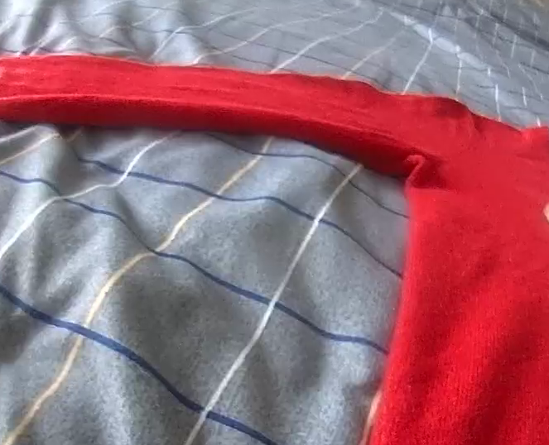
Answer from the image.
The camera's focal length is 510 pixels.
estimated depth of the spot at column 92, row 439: 12.5 cm
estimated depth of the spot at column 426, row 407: 14.7 cm
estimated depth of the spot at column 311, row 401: 15.1 cm
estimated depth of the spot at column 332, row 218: 22.0 cm
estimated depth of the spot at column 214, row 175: 23.8 cm
